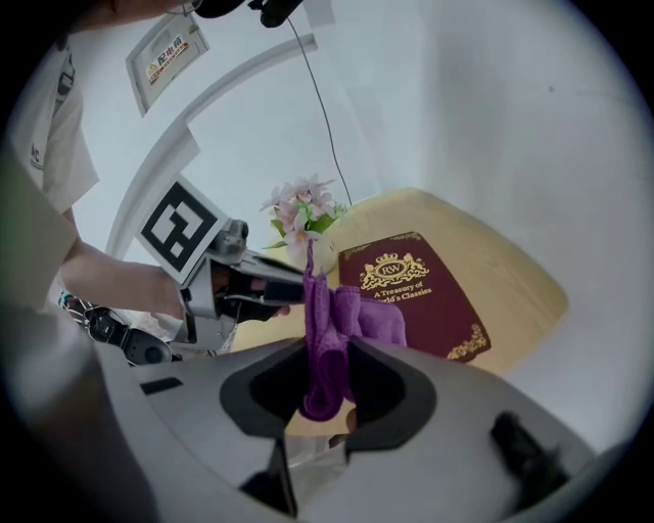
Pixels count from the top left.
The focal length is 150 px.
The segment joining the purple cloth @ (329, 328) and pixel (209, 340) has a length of 12.6 cm.
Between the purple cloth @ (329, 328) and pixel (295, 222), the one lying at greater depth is pixel (295, 222).
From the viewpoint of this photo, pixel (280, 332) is 26.4 cm away.
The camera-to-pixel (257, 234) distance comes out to 78.3 cm.
